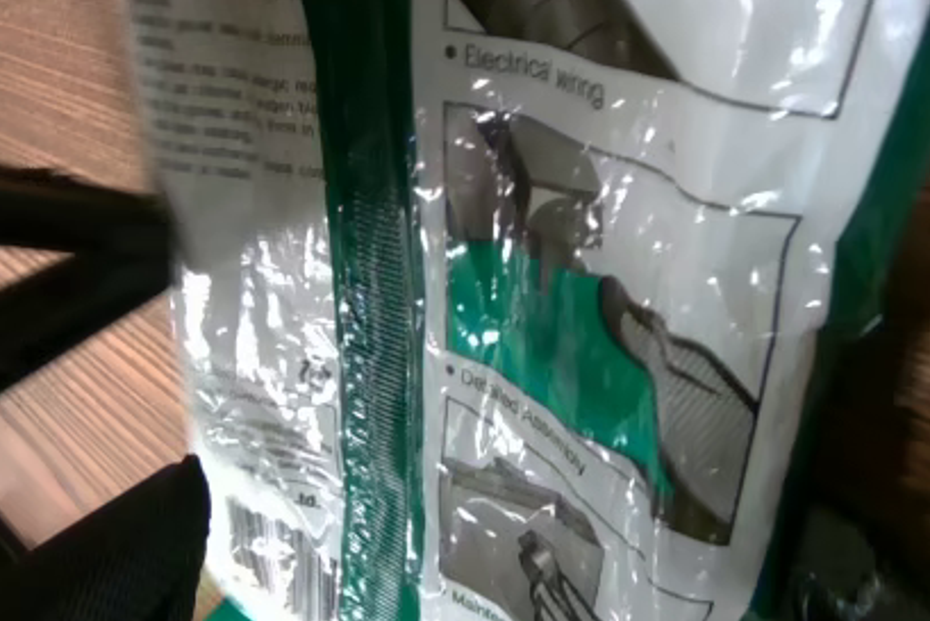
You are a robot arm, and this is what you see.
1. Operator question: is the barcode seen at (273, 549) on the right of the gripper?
No.
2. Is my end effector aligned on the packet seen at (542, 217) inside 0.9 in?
No.
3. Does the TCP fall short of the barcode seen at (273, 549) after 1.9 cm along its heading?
Yes.
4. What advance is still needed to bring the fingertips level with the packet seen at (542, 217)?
Around 6 mm.
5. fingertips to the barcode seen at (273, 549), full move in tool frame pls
Left: 43 mm, down: 50 mm, forward: 37 mm.
